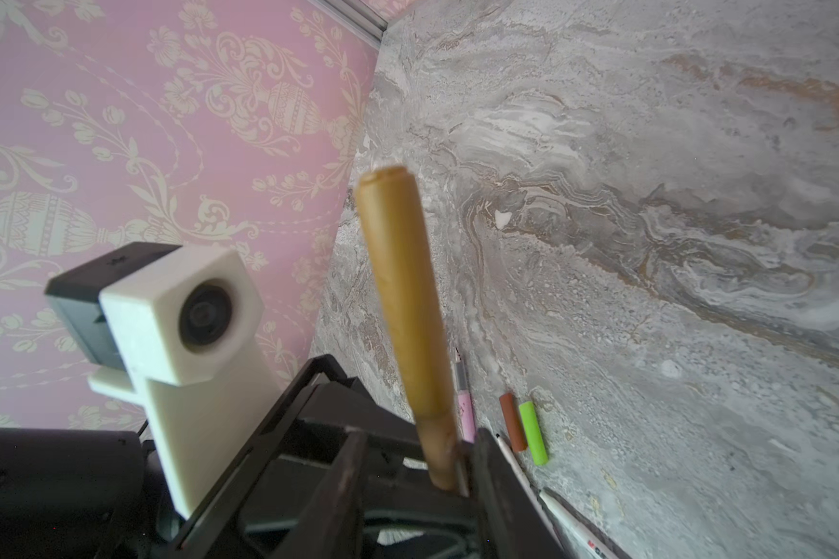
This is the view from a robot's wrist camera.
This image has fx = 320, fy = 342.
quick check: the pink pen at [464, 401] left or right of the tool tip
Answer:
right
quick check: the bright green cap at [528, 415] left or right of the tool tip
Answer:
right
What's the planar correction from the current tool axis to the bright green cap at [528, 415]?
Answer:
9.1 centimeters right; 13.2 centimeters down
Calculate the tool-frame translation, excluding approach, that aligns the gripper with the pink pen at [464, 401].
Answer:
4.7 centimeters right; 16.4 centimeters down
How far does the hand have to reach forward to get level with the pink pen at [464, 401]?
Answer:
16.5 centimeters
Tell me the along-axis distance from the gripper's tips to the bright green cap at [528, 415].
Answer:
12.3 centimeters
